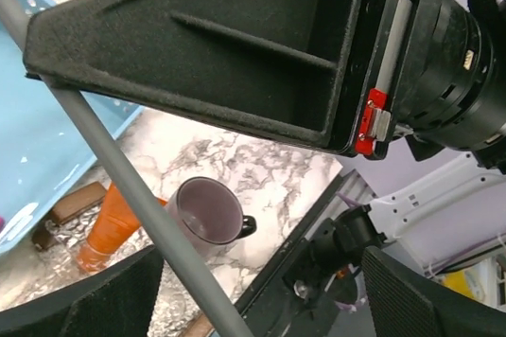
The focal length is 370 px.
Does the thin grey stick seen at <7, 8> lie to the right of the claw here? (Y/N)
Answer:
N
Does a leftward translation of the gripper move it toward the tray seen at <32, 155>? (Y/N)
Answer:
Y
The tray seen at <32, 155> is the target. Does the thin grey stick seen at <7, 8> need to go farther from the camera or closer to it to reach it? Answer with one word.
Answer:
farther
